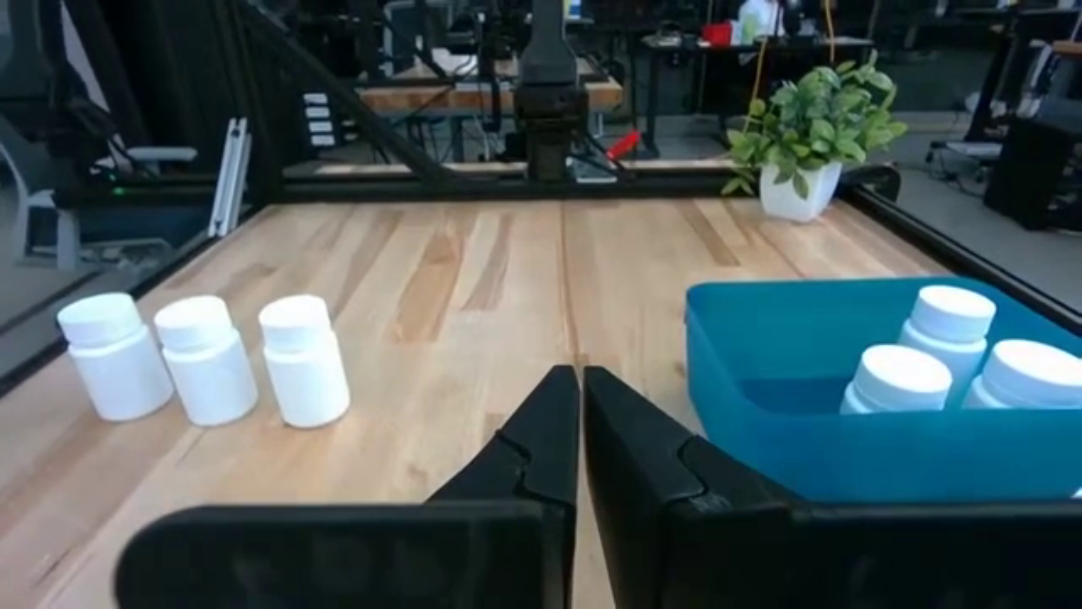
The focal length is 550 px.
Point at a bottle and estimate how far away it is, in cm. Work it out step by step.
Pixel: (107, 332)
Endpoints: (87, 297), (143, 415)
Apparent size = sqrt((143 - 87)^2 + (415 - 297)^2) = 131 px
Actual size ≈ 7.8 cm
Distance = focal length * actual size / apparent size = 550 * 7.8 / 131 = 32.7 cm
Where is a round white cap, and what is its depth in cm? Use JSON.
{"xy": [903, 379], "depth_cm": 24.4}
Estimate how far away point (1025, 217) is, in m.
2.79
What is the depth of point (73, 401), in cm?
35.5
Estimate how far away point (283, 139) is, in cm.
70.5
